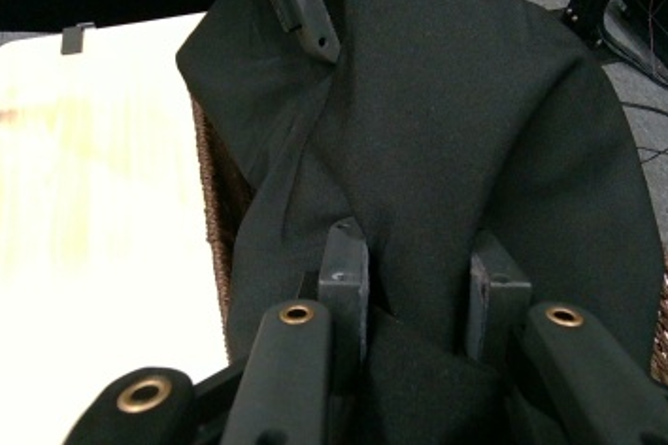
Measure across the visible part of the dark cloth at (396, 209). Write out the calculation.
Real span: about 12.9 cm
Edge pixels: (238, 238), (638, 166)
Span in the image = sqrt((638 - 238)^2 + (238 - 166)^2) = 406 px
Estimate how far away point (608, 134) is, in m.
0.109
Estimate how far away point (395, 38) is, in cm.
10.3
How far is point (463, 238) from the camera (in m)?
0.085
